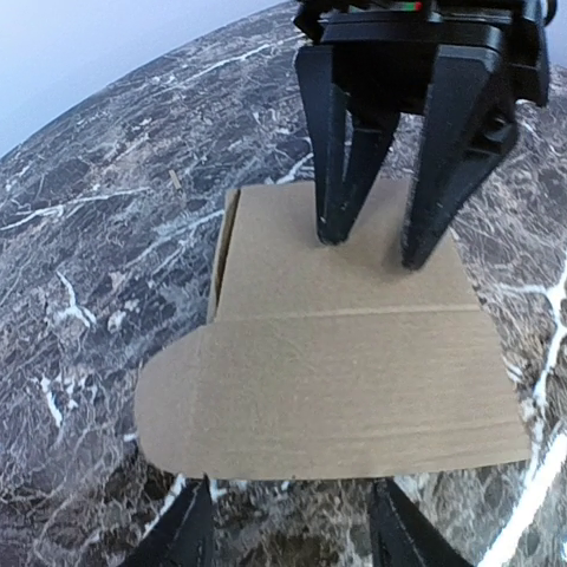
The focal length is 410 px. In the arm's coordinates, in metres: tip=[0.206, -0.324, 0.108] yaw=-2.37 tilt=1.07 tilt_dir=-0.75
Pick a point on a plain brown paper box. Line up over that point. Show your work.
Plain brown paper box: pixel (338, 363)
Going straight down, the gripper lands at: (312, 522)
Offset right in the picture ≈ 0.014 m
Offset up in the picture ≈ 0.046 m
Picture right, in the arm's axes = (cos(yaw), sin(yaw)) = (cos(-2.37), sin(-2.37)) = (-0.717, -0.697)
Picture up, in the arm's axes = (-sin(yaw), cos(yaw)) = (0.697, -0.717)
Move = offset right × picture right + offset up × picture up = 0.014 × (-0.717, -0.697) + 0.046 × (0.697, -0.717) = (0.022, -0.043) m
Target = tip + move = (0.206, -0.324) + (0.022, -0.043) = (0.228, -0.367) m
Distance to move = √(0.022² + (-0.043)²) = 0.048 m
Lined up already (within 0.02 m)? 0.048 ≥ 0.02, so no
